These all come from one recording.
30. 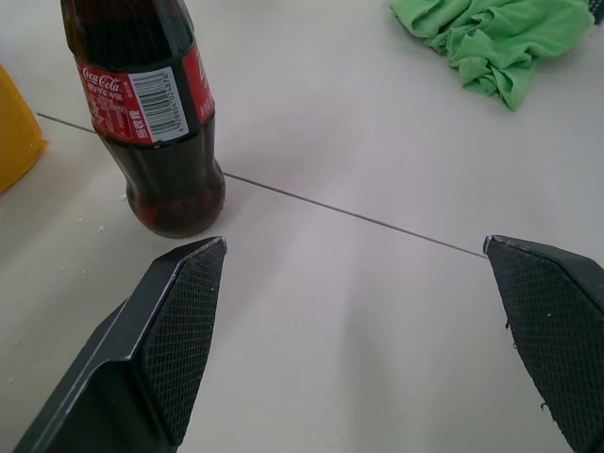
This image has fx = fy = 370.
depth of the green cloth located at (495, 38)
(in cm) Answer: 37.6cm
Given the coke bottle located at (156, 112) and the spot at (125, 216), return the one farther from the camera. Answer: the spot at (125, 216)
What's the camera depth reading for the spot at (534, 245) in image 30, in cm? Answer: 8.7cm
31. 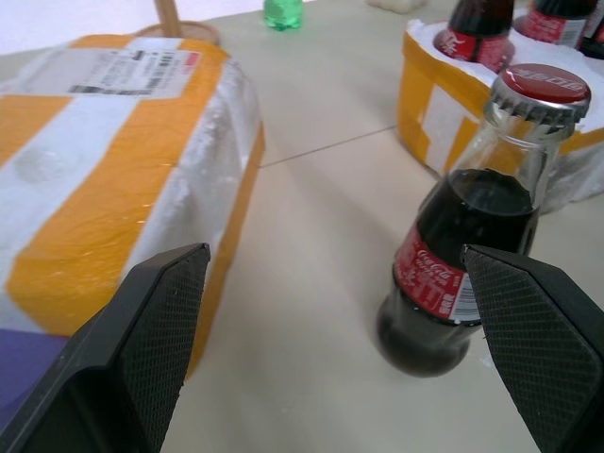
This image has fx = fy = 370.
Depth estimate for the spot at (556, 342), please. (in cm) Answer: 6.6cm
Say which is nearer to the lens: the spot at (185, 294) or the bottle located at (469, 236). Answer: the spot at (185, 294)
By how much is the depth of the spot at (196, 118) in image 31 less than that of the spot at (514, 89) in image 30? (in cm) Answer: 12.3cm
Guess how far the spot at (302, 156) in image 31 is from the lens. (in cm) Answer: 36.2cm
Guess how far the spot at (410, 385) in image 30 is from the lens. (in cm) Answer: 19.5cm
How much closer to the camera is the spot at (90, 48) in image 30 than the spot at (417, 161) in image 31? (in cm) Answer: 21.3cm
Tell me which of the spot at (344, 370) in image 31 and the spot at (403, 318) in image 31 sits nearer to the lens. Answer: the spot at (403, 318) in image 31
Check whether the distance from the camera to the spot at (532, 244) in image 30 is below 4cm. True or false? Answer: false
